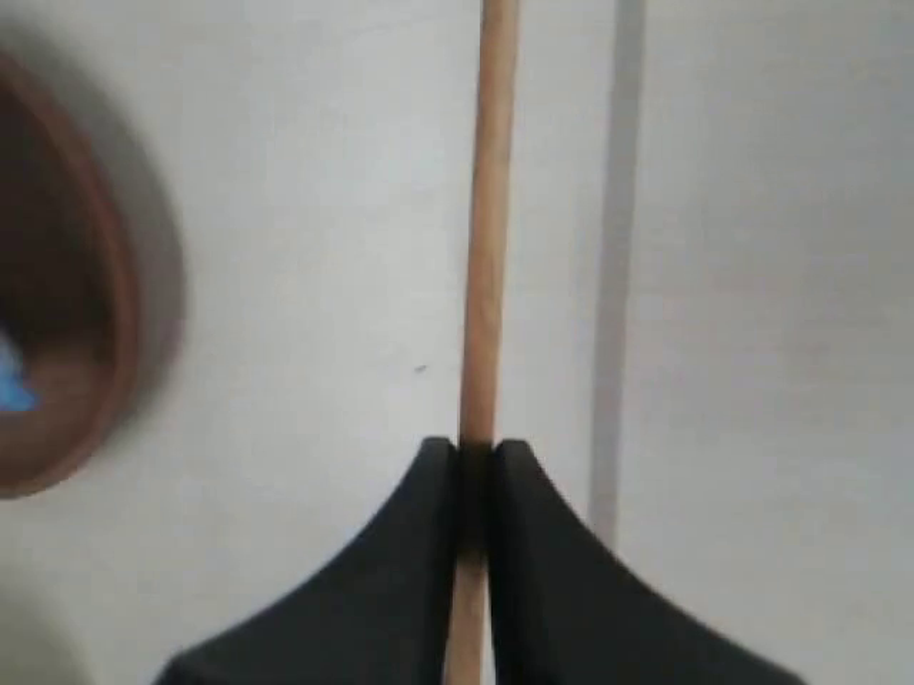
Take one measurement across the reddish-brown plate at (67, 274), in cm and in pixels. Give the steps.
Real size ≈ 9.9 cm
Opposite edges: (69, 120), (69, 474)
Size in the image = 474 − 120 = 354 px
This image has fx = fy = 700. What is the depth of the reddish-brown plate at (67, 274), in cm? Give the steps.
Distance = focal length × real size / size in the image = 700 × 9.9 / 354 = 19.6 cm
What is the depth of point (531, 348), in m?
0.173
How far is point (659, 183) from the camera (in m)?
0.155
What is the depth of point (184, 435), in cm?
20.6
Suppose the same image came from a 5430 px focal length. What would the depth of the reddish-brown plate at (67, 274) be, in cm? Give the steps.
Distance = focal length × real size / size in the image = 5430 × 9.9 / 354 = 151.9 cm
